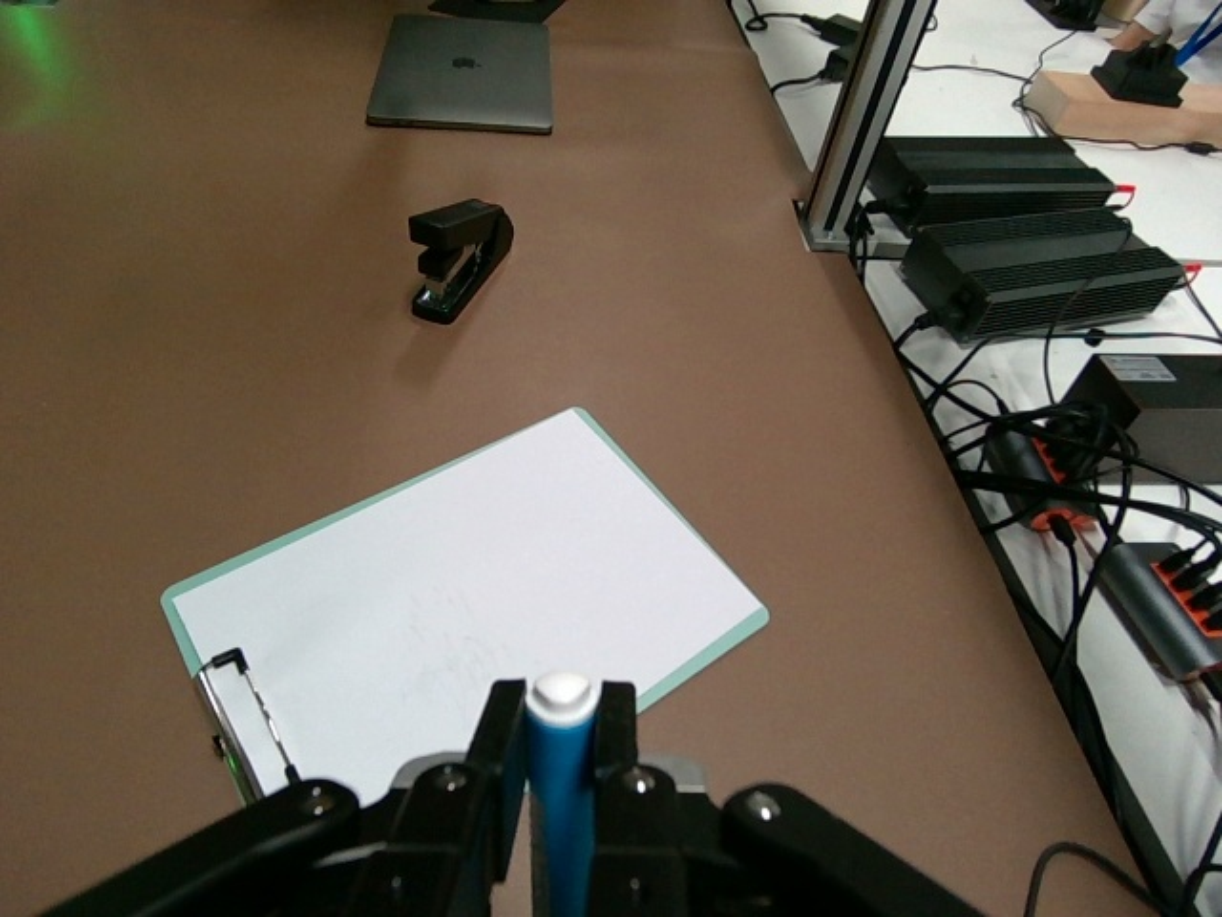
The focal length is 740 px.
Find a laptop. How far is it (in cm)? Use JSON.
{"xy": [478, 75], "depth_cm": 91.4}
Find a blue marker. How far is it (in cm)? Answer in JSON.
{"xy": [562, 702], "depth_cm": 13.8}
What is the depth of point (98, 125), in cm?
77.0
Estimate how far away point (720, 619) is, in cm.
47.1
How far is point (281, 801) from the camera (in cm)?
11.0
